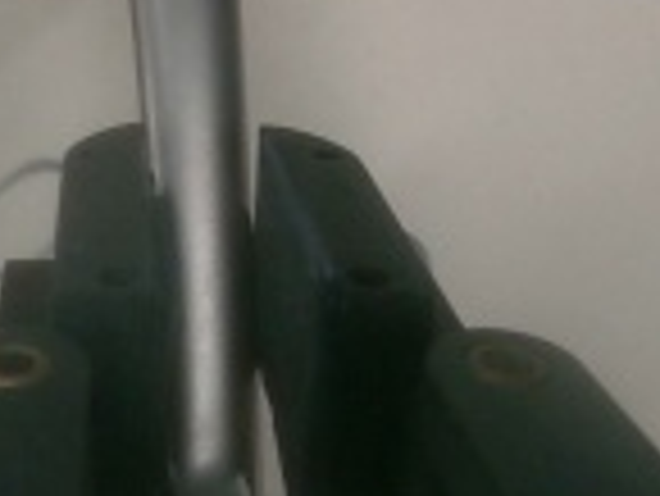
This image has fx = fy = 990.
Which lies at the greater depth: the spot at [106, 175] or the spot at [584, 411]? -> The spot at [106, 175]
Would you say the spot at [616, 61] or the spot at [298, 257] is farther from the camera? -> The spot at [616, 61]
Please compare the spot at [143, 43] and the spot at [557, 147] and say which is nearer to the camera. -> The spot at [143, 43]
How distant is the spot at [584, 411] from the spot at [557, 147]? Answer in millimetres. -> 101 mm
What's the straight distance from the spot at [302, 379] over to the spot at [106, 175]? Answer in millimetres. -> 29 mm
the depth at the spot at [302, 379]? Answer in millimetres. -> 82 mm
